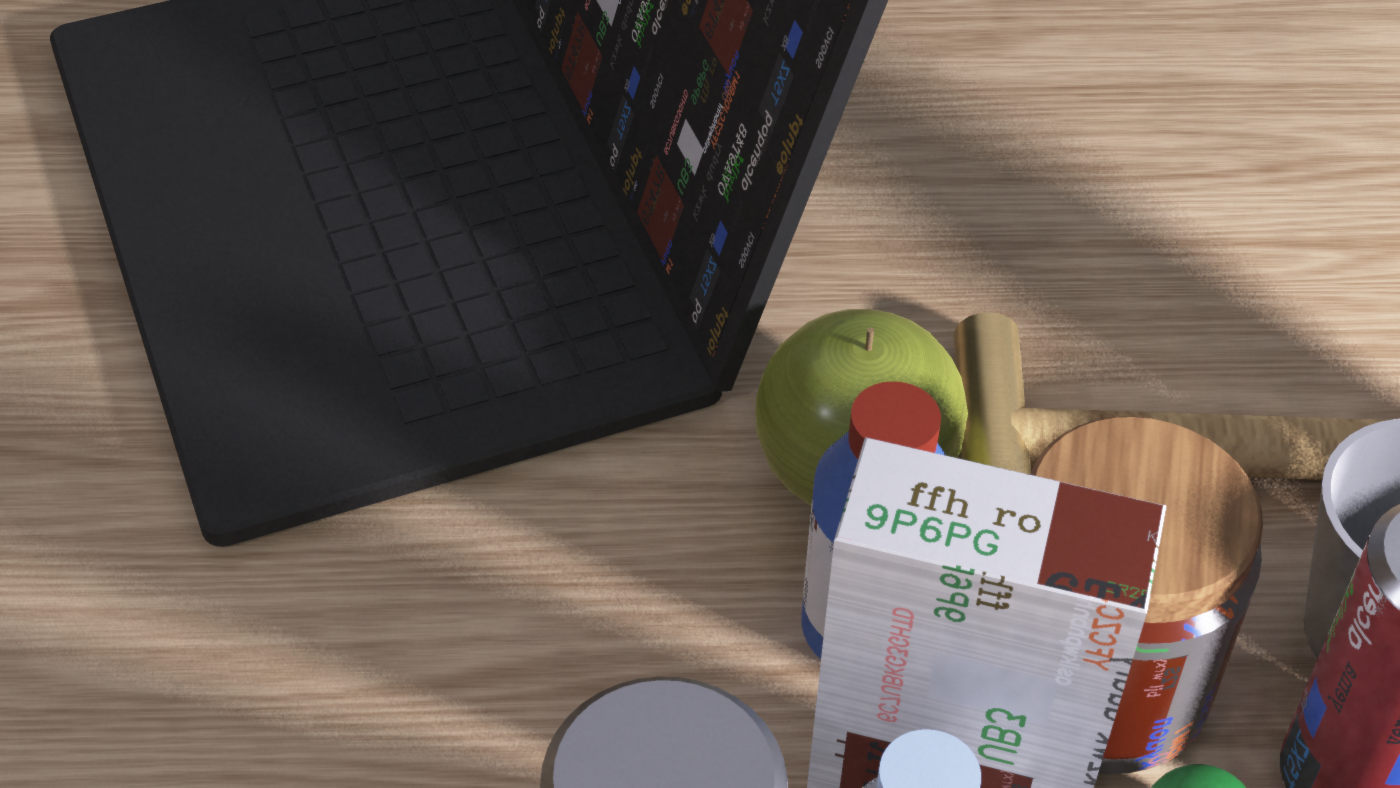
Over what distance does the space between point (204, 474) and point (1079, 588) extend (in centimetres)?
37.5

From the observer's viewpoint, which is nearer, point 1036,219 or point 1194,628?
point 1194,628

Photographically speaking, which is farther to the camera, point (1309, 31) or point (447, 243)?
point (1309, 31)

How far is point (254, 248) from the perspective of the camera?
927 millimetres

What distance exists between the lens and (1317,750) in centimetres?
74.7

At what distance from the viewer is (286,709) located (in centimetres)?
79.5

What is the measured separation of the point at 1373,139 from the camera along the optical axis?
3.289ft

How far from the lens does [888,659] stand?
2.199 feet

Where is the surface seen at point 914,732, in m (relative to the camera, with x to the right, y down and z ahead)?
(0.064, 0.101, 0.657)

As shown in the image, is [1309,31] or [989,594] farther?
[1309,31]

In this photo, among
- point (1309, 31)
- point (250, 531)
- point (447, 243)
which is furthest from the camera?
point (1309, 31)

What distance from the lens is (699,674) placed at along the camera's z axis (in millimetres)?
808

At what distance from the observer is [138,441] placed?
87.4 centimetres

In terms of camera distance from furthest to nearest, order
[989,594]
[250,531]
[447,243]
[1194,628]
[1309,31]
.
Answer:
[1309,31] → [447,243] → [250,531] → [1194,628] → [989,594]

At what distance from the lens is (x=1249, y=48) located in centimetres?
104.2

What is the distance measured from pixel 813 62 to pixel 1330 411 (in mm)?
272

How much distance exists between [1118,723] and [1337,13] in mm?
458

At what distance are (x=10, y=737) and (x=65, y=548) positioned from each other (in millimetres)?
84

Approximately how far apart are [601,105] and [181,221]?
0.612ft

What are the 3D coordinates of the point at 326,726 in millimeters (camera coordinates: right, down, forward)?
(-134, 120, 790)

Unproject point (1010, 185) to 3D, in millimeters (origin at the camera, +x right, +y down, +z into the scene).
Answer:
(138, -93, 978)

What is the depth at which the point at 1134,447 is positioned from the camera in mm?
742

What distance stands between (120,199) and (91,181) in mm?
32
